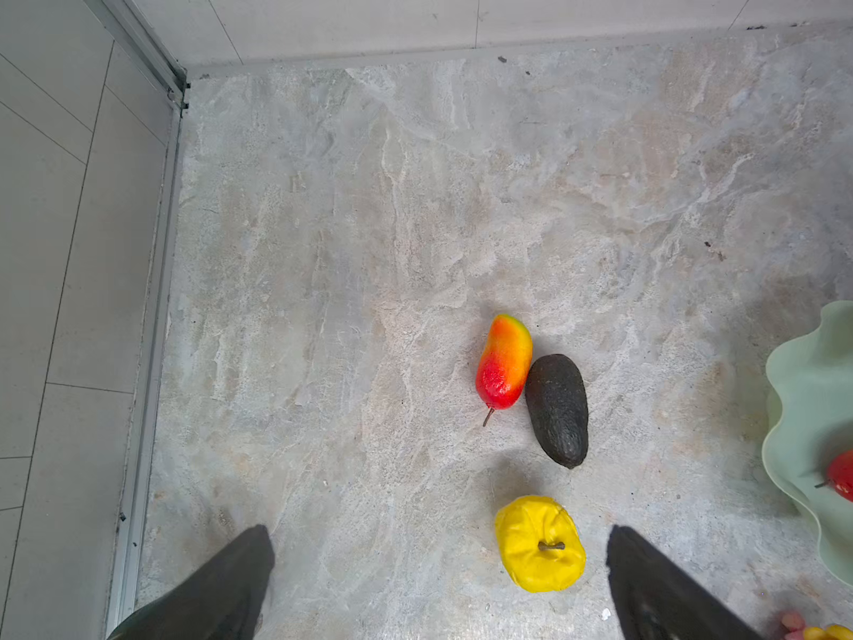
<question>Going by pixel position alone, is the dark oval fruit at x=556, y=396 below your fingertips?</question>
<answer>No.</answer>
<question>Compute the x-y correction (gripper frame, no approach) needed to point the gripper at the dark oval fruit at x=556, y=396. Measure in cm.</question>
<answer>The sideways and vertical offset from the gripper's axis to the dark oval fruit at x=556, y=396 is 10.0 centimeters right and 10.0 centimeters down.</answer>
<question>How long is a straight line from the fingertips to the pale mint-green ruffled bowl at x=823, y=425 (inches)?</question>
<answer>Around 16.9 inches to the pale mint-green ruffled bowl at x=823, y=425.</answer>
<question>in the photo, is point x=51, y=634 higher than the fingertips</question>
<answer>No.</answer>
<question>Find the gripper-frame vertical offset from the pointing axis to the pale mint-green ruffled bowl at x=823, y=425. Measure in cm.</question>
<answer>In the tool frame, the vertical correction needed to align with the pale mint-green ruffled bowl at x=823, y=425 is 13.6 centimeters down.</answer>
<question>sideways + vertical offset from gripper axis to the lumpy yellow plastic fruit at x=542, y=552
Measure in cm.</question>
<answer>In the end effector's frame, pointing the fingers straight at the lumpy yellow plastic fruit at x=542, y=552 calls for a shift of 7.6 centimeters right and 17.2 centimeters down.</answer>
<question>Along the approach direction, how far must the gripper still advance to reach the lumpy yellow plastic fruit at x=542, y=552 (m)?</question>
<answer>About 0.108 meters, forward only.</answer>
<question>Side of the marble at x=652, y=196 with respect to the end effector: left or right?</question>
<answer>My answer: right.</answer>
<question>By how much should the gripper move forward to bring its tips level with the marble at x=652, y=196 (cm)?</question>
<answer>Close to 34.7 centimeters.</answer>
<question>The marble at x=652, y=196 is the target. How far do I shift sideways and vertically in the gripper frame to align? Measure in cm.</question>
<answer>Aligning the claw with the marble at x=652, y=196 in the gripper's frame takes 23.3 centimeters right and 3.3 centimeters up.</answer>
